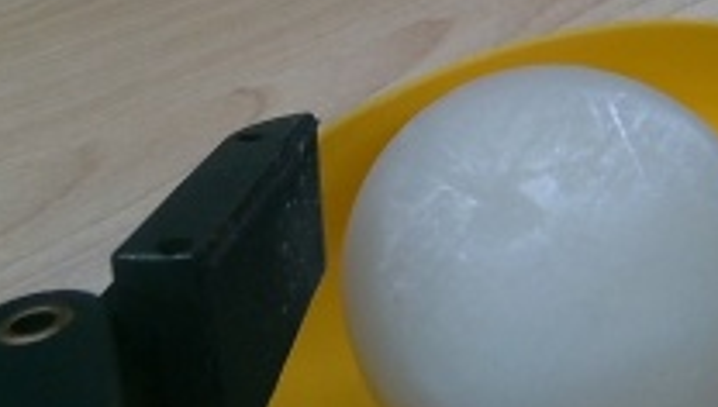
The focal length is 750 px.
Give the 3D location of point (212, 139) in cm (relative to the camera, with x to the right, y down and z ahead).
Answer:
(-3.5, -1.6, 19.1)

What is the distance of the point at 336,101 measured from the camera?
190 millimetres

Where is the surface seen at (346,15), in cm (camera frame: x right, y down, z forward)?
(-0.3, -5.0, 19.9)

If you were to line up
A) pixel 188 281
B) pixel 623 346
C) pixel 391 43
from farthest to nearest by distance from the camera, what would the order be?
pixel 391 43
pixel 623 346
pixel 188 281

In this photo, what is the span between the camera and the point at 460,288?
0.103 m

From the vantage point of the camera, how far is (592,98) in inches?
4.34

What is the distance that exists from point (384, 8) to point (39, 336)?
0.147 meters

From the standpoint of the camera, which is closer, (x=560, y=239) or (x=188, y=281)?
(x=188, y=281)

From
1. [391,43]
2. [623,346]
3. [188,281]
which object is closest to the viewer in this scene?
[188,281]

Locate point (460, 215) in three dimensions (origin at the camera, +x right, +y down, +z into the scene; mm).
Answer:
(15, 2, 106)

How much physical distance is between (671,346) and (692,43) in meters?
0.058

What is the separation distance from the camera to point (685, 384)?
95 millimetres

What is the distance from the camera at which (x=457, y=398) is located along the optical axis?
102mm

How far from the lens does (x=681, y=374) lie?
95 mm

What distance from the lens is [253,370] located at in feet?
0.268

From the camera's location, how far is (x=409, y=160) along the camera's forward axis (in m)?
0.113

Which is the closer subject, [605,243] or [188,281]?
[188,281]

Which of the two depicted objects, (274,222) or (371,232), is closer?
(274,222)

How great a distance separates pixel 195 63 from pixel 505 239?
0.122 metres

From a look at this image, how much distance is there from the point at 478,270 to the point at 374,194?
0.018 meters

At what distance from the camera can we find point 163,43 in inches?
8.03

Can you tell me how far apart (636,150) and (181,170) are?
118mm
